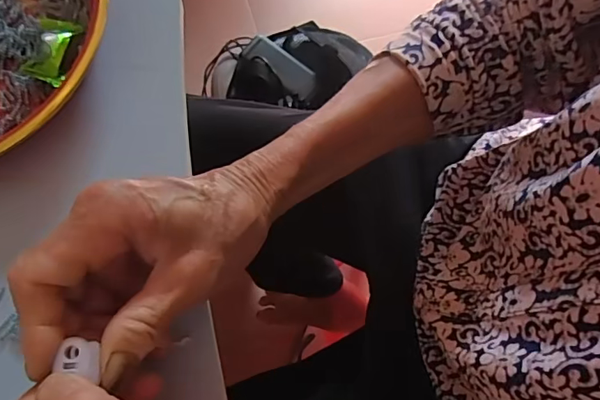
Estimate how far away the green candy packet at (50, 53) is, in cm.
28.8
